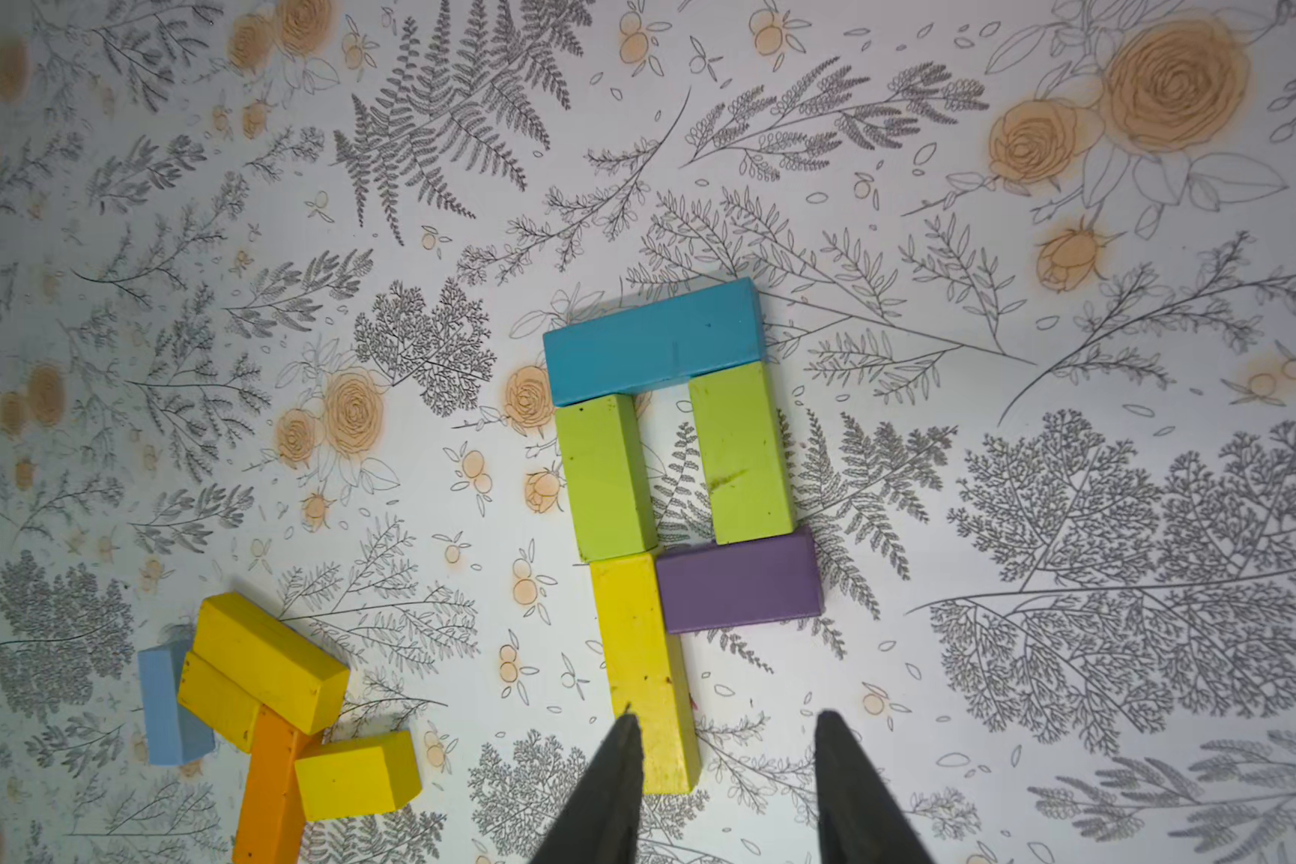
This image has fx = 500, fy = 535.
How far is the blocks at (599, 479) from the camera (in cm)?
20.3
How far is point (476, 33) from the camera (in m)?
0.231
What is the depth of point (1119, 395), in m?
0.165
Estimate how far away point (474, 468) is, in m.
0.236
